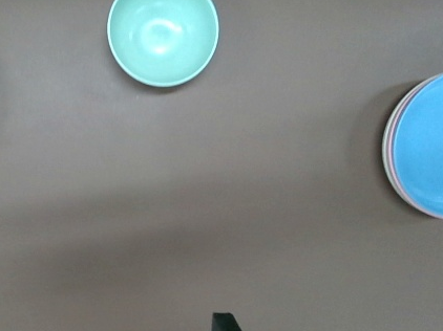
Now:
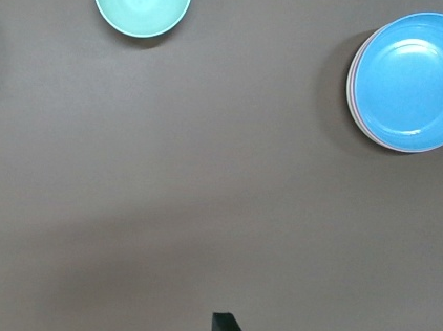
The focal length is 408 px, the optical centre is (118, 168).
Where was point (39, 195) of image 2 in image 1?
[37, 253]
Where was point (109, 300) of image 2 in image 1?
out of view
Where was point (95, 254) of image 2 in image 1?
[97, 319]
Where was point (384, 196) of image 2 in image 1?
[418, 263]
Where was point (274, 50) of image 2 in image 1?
[304, 101]
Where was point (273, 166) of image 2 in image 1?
[298, 227]
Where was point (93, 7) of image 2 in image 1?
[106, 47]
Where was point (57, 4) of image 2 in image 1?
[64, 42]
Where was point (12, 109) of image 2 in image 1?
[9, 157]
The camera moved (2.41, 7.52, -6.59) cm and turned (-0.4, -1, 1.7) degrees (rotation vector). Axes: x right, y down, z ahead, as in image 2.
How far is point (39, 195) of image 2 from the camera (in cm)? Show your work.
Same point in image 1: (37, 253)
Lens distortion: small
Corrected for the turn = (37, 253) rotated by (0.4, 1, -1.7) degrees = (47, 252)
Parallax in y = 252 - 195 = 57 px
Pixels from centre = 252 - 168 = 84 px
Depth = (focal length * move down - pixels from centre * move ahead) / parallax = (408 * 7.52 - 84 * (-6.59)) / 57 = (3068.16 - (-553.56)) / 57 = 3621.72 / 57 = 63.5 cm
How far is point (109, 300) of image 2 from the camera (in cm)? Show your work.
Same point in image 1: out of view, so can't triangulate
Depth by eye: about 64.9 cm
